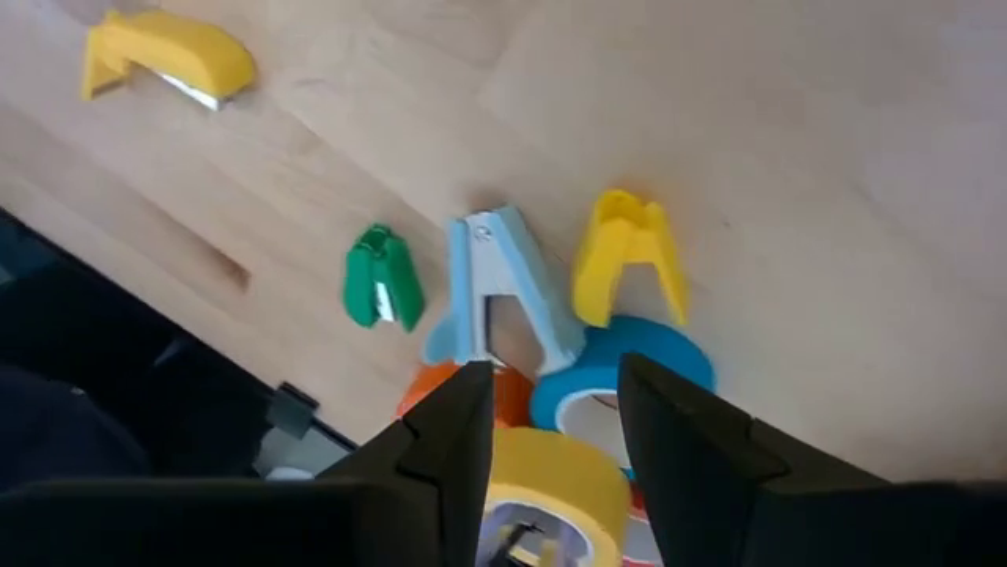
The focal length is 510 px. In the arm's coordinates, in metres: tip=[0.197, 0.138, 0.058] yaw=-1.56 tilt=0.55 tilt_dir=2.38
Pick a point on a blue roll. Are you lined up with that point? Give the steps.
Blue roll: at (603, 350)
Where the gripper would land: (605, 261)
Offset right in the picture: about 0.004 m
Offset up in the picture: about -0.038 m
Picture right, in the arm's axes = (cos(yaw), sin(yaw)) = (cos(-1.56), sin(-1.56)) = (0.011, -1.000)
Picture up, in the arm's axes = (-sin(yaw), cos(yaw)) = (1.000, 0.011)
Move = offset right * picture right + offset up * picture up = 0.004 * (0.011, -1.000) + (-0.038) * (1.000, 0.011) = (-0.038, -0.004) m
New position = tip + move = (0.197, 0.138) + (-0.038, -0.004) = (0.159, 0.134) m
Distance to move = sqrt((-0.038)^2 + (-0.004)^2) = 0.038 m
Lined up (within 0.02 m)? 0.038 >= 0.02, so no
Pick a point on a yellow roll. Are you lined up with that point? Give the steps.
Yellow roll: at (549, 482)
Where the gripper would land: (605, 261)
Offset right in the picture: about -0.002 m
Offset up in the picture: about -0.078 m
Picture right, in the arm's axes = (cos(yaw), sin(yaw)) = (cos(-1.56), sin(-1.56)) = (0.011, -1.000)
Picture up, in the arm's axes = (-sin(yaw), cos(yaw)) = (1.000, 0.011)
Move = offset right * picture right + offset up * picture up = -0.002 * (0.011, -1.000) + (-0.078) * (1.000, 0.011) = (-0.078, 0.001) m
New position = tip + move = (0.197, 0.138) + (-0.078, 0.001) = (0.119, 0.139) m
Distance to move = sqrt((-0.078)^2 + 0.001^2) = 0.078 m
Lined up (within 0.02 m)? 0.078 >= 0.02, so no
